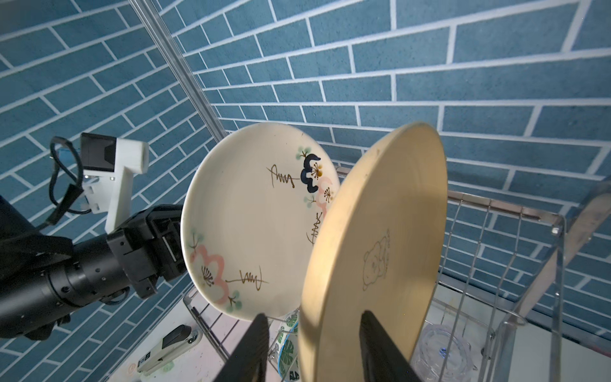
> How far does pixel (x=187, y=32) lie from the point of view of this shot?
49.0 cm or so.
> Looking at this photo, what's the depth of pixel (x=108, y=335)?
Depth: 58.8 cm.
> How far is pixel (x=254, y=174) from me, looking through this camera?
That's 22.2 cm.
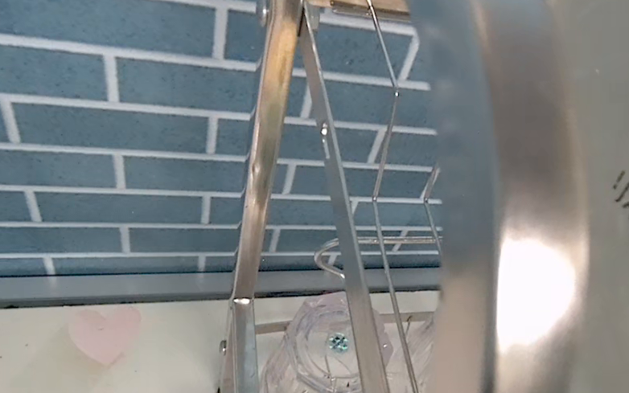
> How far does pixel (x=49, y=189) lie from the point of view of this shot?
42.1 cm or so.
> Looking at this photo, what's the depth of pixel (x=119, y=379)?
Depth: 43.8 cm.
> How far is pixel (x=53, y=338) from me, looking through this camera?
That's 44.9 cm.
